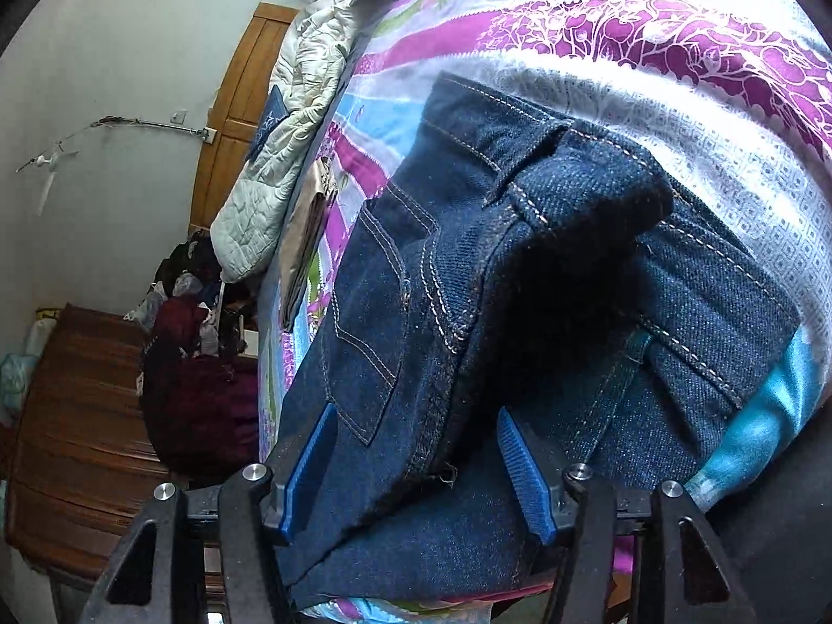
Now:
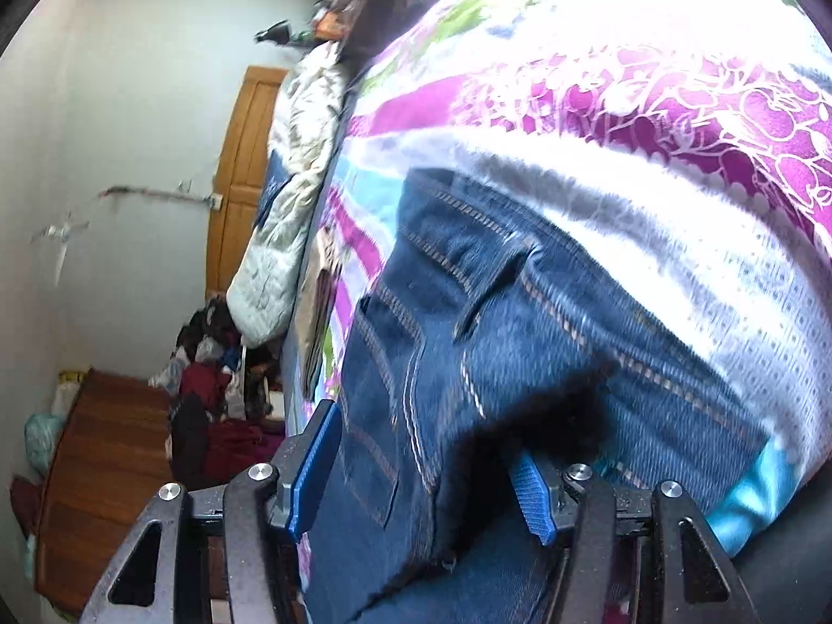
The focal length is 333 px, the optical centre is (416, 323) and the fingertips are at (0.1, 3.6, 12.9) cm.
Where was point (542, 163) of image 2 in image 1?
[577, 75]
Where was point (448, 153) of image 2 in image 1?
[474, 74]
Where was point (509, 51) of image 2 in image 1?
out of view
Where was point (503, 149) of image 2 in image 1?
[533, 69]
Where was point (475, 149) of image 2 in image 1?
[505, 67]
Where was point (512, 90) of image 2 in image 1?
[548, 22]
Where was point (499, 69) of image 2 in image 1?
[535, 6]
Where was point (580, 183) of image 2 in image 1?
[615, 90]
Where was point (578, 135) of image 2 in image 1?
[612, 58]
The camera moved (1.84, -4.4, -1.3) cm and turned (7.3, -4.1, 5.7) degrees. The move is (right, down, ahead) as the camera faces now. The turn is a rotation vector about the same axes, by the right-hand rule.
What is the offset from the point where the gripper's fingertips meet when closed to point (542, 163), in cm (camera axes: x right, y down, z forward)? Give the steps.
Same point in image 1: (577, 75)
Lens distortion: too large to triangulate
Depth by eye ≈ 16.3 cm
Right of the camera ≈ 7.1 cm
Down from the camera ≈ -9.1 cm
Offset = (right, down, depth) − fingertips = (7.1, -9.1, 16.3) − (0.1, 3.6, 12.9) = (7.0, -12.7, 3.4) cm
Would the fingertips close on that exact spot? no
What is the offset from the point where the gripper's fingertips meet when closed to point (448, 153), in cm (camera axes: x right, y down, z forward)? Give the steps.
Same point in image 1: (474, 74)
Lens distortion: too large to triangulate
Depth by eye ≈ 26.3 cm
Right of the camera ≈ 2.8 cm
Down from the camera ≈ -14.9 cm
Offset = (right, down, depth) − fingertips = (2.8, -14.9, 26.3) − (0.1, 3.6, 12.9) = (2.7, -18.5, 13.4) cm
Would the fingertips close on that exact spot? no
